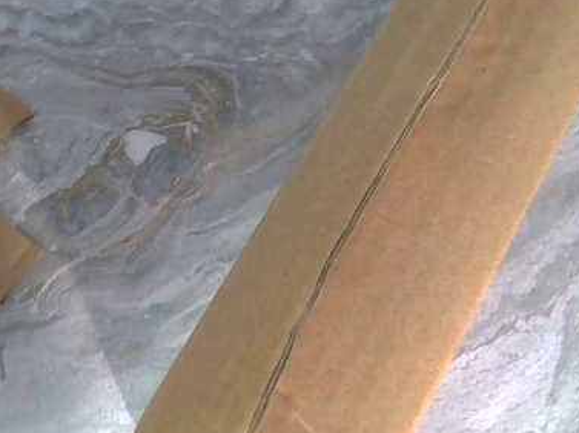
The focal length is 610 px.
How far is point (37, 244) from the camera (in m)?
0.299
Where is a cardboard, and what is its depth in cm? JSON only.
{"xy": [307, 372], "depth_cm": 12.5}
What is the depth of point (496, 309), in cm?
30.5
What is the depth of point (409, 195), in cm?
13.5
